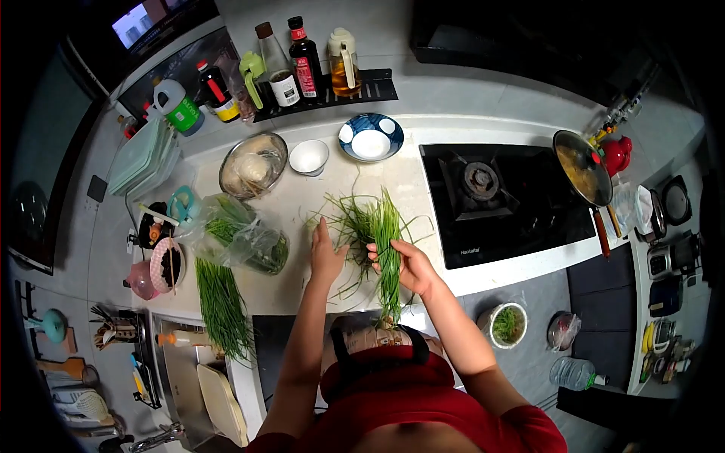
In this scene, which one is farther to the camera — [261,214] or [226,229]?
[226,229]

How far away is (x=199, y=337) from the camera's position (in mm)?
617

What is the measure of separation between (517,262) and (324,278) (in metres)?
0.593

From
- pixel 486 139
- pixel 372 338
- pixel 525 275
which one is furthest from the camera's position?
pixel 486 139

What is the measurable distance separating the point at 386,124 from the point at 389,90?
16.8 centimetres

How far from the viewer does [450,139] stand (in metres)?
0.760

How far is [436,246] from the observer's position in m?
0.655

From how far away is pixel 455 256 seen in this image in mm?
637

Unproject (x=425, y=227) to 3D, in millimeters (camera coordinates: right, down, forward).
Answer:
(188, -1, 675)

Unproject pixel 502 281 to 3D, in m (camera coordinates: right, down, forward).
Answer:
(0.423, 0.159, 0.598)

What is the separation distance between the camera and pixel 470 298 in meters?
1.333

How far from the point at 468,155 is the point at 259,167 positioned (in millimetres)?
739

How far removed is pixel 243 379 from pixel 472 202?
3.007 ft

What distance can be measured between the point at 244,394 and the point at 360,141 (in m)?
0.953

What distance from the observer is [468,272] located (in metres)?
0.623

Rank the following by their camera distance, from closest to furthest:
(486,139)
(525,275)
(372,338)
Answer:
(372,338)
(525,275)
(486,139)

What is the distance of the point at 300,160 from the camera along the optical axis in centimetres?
71.1

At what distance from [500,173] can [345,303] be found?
2.231ft

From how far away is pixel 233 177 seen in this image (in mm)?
738

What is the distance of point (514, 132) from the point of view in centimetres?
70.2

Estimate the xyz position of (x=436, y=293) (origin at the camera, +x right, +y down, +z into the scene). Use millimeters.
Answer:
(134, 118, 393)

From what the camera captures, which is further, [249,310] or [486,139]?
[486,139]

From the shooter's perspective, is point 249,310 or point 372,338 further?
point 249,310
